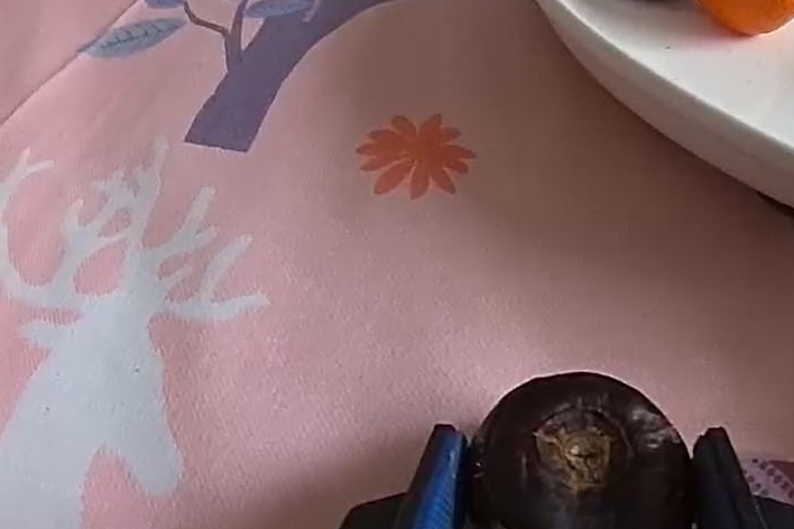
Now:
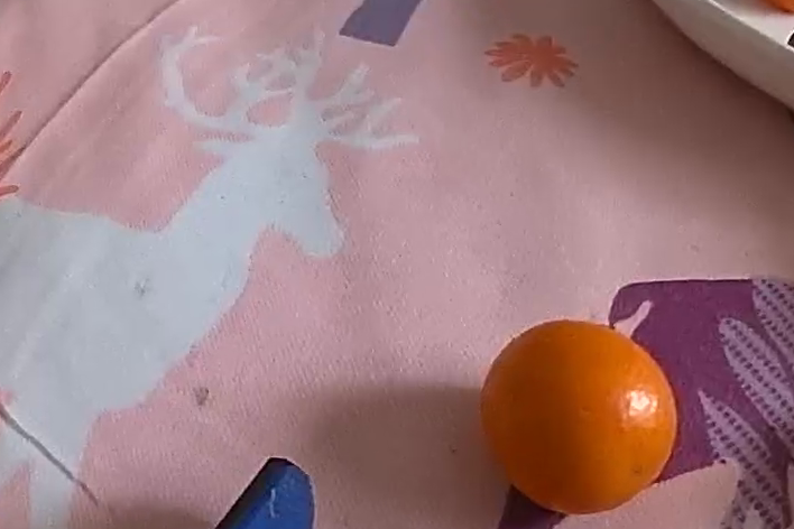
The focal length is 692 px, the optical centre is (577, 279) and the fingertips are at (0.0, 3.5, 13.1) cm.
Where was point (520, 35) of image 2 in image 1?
[402, 119]
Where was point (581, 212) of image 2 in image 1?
[477, 393]
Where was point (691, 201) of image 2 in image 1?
[626, 350]
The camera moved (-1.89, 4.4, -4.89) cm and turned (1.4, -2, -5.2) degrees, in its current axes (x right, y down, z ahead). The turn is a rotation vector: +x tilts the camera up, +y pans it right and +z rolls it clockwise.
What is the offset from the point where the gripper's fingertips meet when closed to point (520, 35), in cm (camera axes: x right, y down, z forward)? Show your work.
In image 1: (402, 119)
Lens distortion: small
Corrected for the turn = (402, 119) rotated by (-1.4, 2, 5.2) degrees = (443, 124)
Parallax in y = 124 − 35 = 89 px
Pixels from centre = 124 − 279 = -155 px
Depth = (focal length × move down − pixels from centre × move ahead) ÷ parallax = (692 × 4.4 − (-155) × (-4.89)) ÷ 89 = (3044.8 − 757.95) ÷ 89 = 2286.85 ÷ 89 = 25.7 cm
Right of the camera ≈ -2.2 cm
Down from the camera ≈ -9.5 cm
From the fingertips = (right, down, depth) − fingertips = (-2.2, -9.5, 25.7) − (0.0, 3.5, 13.1) = (-2.2, -13.0, 12.6) cm
Between the fingers? no
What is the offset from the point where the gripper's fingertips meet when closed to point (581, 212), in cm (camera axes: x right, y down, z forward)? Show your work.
In image 1: (477, 393)
Lens distortion: small
Corrected for the turn = (477, 393) rotated by (-1.4, 2, 5.2) degrees = (490, 401)
Parallax in y = 401 − 212 = 189 px
Pixels from centre = 401 − 279 = 122 px
Depth = (focal length × move down − pixels from centre × move ahead) ÷ parallax = (692 × 4.4 − 122 × (-4.89)) ÷ 189 = (3044.8 − (-596.58)) ÷ 189 = 3641.38 ÷ 189 = 19.3 cm
Right of the camera = (x − centre x) × depth ÷ focal length = (581 − 577) × 19.3 ÷ 692 = 0.1 cm
Down from the camera = (y − centre y) × depth ÷ focal length = (212 − 279) × 19.3 ÷ 692 = -1.9 cm
From the fingertips = (right, down, depth) − fingertips = (0.1, -1.9, 19.3) − (0.0, 3.5, 13.1) = (0.1, -5.4, 6.2) cm
Between the fingers? no
